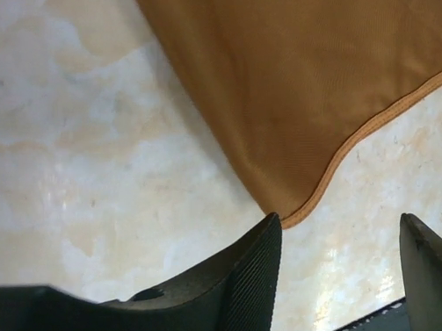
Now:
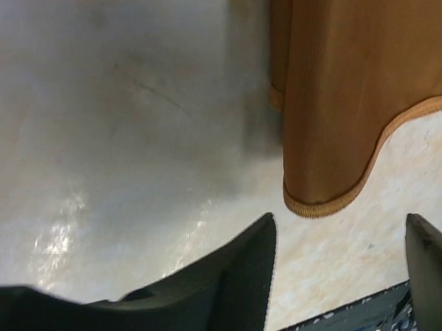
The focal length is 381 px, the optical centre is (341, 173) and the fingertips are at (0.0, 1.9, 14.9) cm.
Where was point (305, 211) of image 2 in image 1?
[283, 224]
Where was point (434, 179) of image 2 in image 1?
[436, 167]
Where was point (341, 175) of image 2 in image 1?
[297, 196]
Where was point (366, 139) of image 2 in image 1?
[317, 165]
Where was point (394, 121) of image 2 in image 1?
[346, 144]
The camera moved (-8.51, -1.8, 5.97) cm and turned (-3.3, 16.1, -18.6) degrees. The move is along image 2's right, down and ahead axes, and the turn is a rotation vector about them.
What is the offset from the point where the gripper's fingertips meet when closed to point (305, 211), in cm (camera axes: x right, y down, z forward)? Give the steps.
Match in image 1: (283, 224)
Lens distortion: small
Without the rotation = (283, 224) rotated by (3.3, -16.1, 18.6) degrees = (156, 164)
Parallax in x = 156 - 305 = -149 px
Pixels from centre = 156 - 341 = -185 px
Depth = (focal length × move right - pixels from centre × move ahead) / parallax = (381 × (-8.51) - (-185) × 5.97) / (-149) = (-3242.31 - (-1104.45)) / (-149) = -2137.86 / (-149) = 14.3 cm
Right of the camera = (x - centre x) × depth / focal length = (305 - 341) × 14.3 / 381 = -1.4 cm
Down from the camera = (y - centre y) × depth / focal length = (211 - 173) × 14.3 / 381 = 1.4 cm
From the fingertips = (right, down, depth) - fingertips = (-1.4, 1.4, 14.3) - (0.0, 1.9, 14.9) = (-1.4, -0.5, -0.6) cm
Is that point where the fingertips would close? yes
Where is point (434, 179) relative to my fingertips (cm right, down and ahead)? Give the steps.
Match in image 1: (436, 167)
Lens distortion: small
Without the rotation = (436, 167) rotated by (3.3, -16.1, 18.6) degrees = (329, 159)
Parallax in x = 329 - 434 = -105 px
Pixels from centre = 329 - 341 = -12 px
Depth = (focal length × move right - pixels from centre × move ahead) / parallax = (381 × (-8.51) - (-12) × 5.97) / (-105) = (-3242.31 - (-71.64)) / (-105) = -3170.67 / (-105) = 30.2 cm
Right of the camera = (x - centre x) × depth / focal length = (434 - 341) × 30.2 / 381 = 7.4 cm
Down from the camera = (y - centre y) × depth / focal length = (179 - 173) × 30.2 / 381 = 0.5 cm
From the fingertips = (right, down, depth) - fingertips = (7.4, 0.5, 30.2) - (0.0, 1.9, 14.9) = (7.4, -1.4, 15.3) cm
Is that point where the fingertips would close? no
